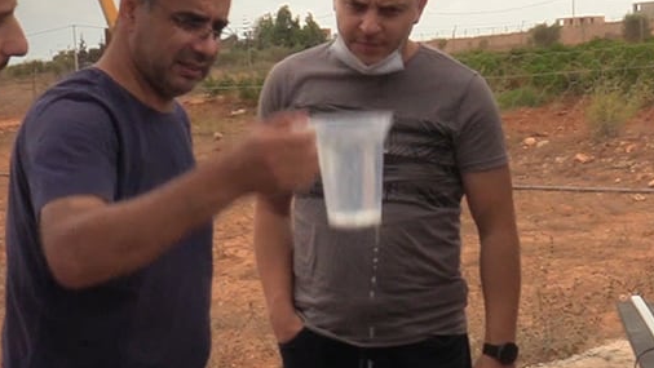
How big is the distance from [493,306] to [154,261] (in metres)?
1.51

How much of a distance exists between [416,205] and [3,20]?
67.2 inches

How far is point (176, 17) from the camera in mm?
2539

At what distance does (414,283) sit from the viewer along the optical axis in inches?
137

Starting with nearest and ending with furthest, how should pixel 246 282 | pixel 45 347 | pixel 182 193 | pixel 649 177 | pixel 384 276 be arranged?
pixel 182 193 < pixel 45 347 < pixel 384 276 < pixel 246 282 < pixel 649 177

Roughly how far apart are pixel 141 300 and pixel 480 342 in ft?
20.4

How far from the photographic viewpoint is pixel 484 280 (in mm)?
3665

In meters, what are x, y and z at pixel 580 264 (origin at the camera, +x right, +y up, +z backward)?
(2.63, -0.83, -12.60)

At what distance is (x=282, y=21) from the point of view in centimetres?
3706

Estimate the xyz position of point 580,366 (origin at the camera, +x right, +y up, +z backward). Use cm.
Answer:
(160, -115, -762)

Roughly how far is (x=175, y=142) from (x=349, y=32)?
1.00m

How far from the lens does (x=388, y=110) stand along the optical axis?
11.4 ft

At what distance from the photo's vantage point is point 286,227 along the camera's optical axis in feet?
12.2

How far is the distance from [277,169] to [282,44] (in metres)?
34.5

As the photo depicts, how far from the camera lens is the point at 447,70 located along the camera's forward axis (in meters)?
3.55

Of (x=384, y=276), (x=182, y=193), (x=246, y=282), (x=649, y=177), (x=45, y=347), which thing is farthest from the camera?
(x=649, y=177)

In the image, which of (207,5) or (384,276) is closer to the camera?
(207,5)

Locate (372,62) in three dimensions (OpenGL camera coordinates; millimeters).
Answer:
(131, 343, -3510)

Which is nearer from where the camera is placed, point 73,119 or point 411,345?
point 73,119

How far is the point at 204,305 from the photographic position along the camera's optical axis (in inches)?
104

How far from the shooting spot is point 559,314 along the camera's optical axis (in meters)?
10.1

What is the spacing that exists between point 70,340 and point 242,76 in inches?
1203

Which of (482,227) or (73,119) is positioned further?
(482,227)
